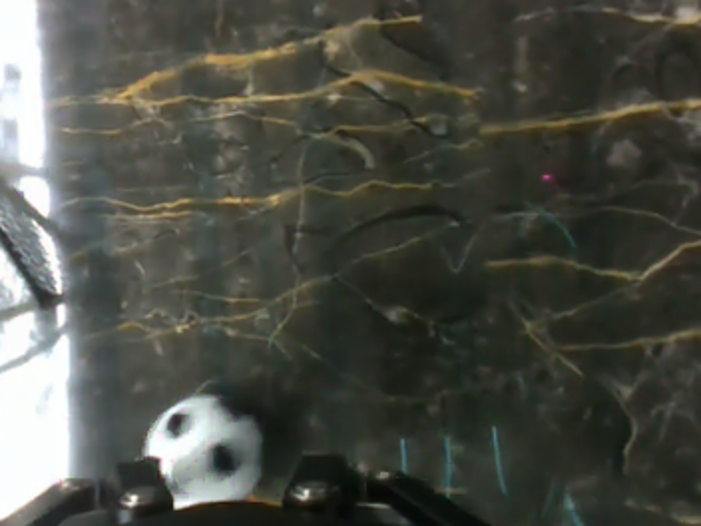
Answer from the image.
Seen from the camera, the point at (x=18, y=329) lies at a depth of 0.306m.
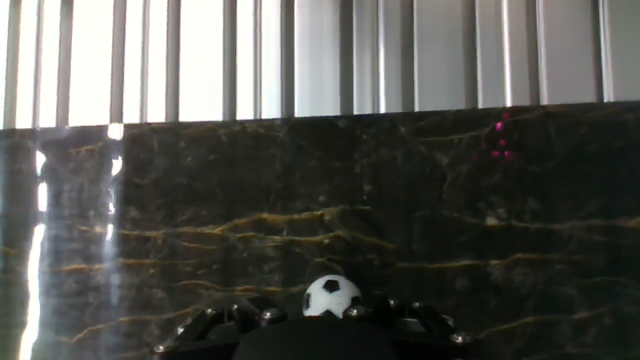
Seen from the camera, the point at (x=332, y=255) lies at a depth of 0.289m.
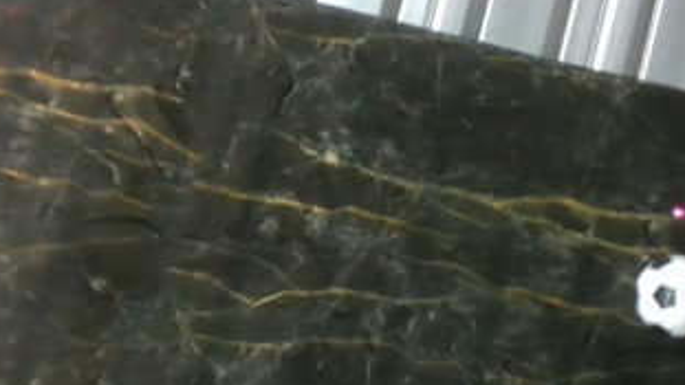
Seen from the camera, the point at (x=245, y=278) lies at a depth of 0.457m.
